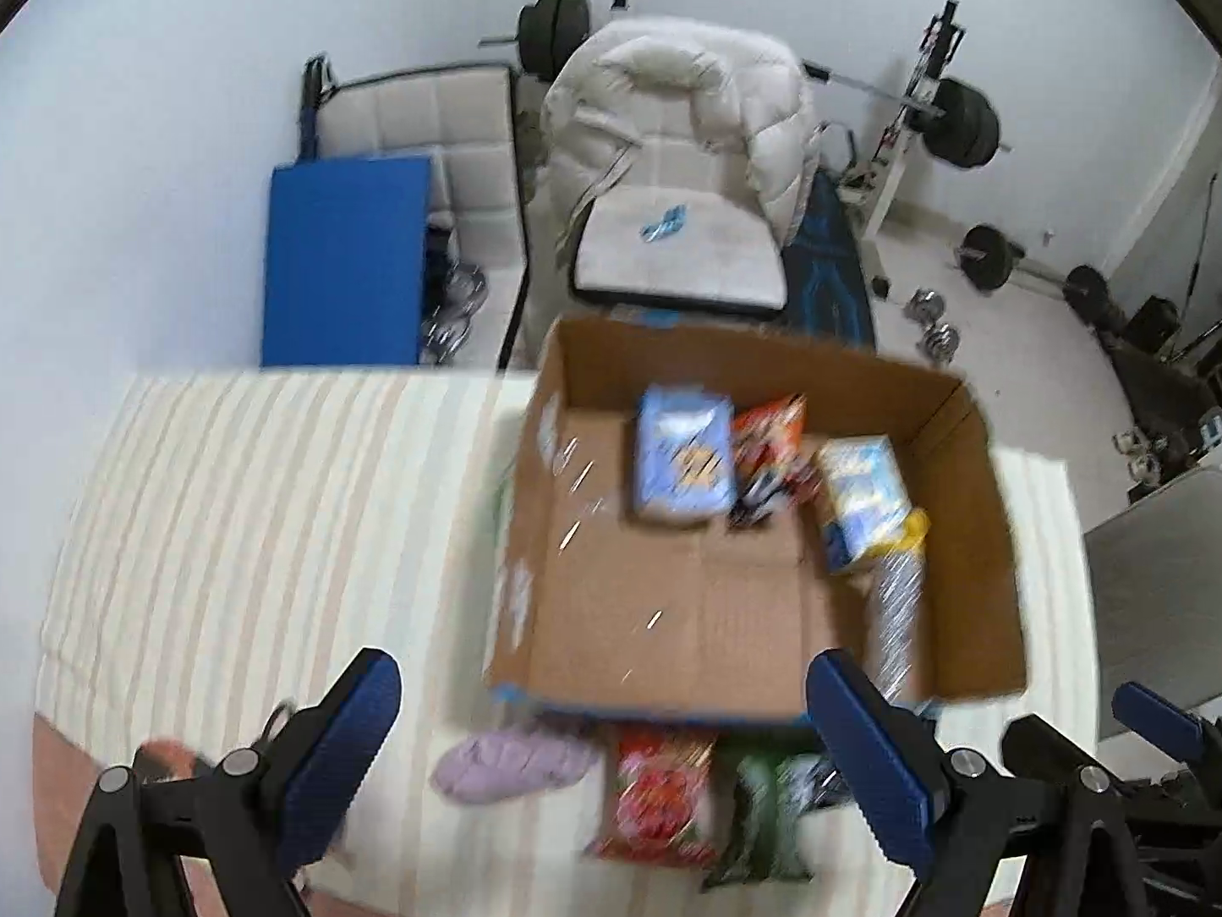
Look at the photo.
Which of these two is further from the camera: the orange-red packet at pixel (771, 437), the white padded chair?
the white padded chair

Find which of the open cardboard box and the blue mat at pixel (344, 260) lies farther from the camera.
the blue mat

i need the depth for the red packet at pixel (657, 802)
29.8 cm

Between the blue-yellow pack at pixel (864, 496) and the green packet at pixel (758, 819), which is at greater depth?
the blue-yellow pack

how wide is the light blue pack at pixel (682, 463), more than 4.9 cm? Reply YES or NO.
YES

